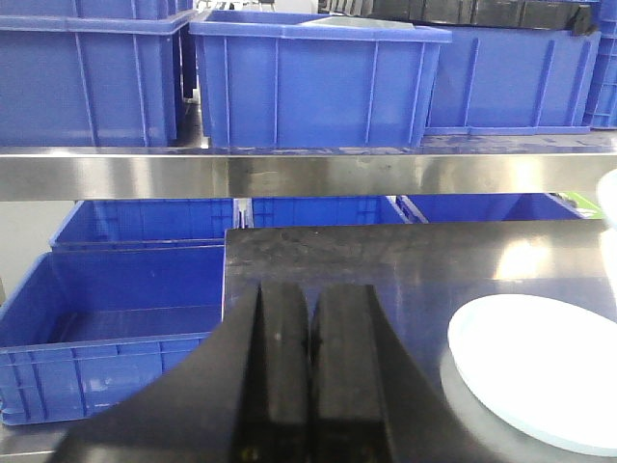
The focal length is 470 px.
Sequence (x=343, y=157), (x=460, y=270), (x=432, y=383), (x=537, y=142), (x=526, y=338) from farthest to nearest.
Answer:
1. (x=537, y=142)
2. (x=343, y=157)
3. (x=460, y=270)
4. (x=526, y=338)
5. (x=432, y=383)

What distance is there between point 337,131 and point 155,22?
274mm

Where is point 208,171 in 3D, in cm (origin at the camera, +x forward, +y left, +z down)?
(60.5, 11.1, -5.2)

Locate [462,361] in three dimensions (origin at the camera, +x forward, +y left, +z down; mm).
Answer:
(394, -137, 123)

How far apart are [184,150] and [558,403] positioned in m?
0.485

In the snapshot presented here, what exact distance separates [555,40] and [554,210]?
1.782 ft

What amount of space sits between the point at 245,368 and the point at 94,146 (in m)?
0.607

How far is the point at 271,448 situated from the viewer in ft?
0.254

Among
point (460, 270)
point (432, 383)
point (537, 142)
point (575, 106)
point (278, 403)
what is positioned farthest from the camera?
point (575, 106)

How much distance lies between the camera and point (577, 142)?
0.759m

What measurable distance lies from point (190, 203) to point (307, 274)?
89.7 centimetres

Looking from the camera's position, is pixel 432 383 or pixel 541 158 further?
pixel 541 158

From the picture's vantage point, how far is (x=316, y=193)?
2.089 feet

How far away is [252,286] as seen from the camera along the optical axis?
517mm

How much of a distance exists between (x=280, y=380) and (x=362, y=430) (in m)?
0.019

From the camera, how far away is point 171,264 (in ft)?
3.609

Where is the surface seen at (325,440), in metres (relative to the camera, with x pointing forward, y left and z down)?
(0.075, -0.005, 0.036)

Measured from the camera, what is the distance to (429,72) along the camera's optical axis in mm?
664

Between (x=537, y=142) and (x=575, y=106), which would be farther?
(x=575, y=106)

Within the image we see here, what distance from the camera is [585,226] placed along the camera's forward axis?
0.690 metres

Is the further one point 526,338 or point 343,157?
point 343,157

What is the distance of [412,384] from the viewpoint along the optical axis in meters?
0.079

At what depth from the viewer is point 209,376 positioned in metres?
0.075
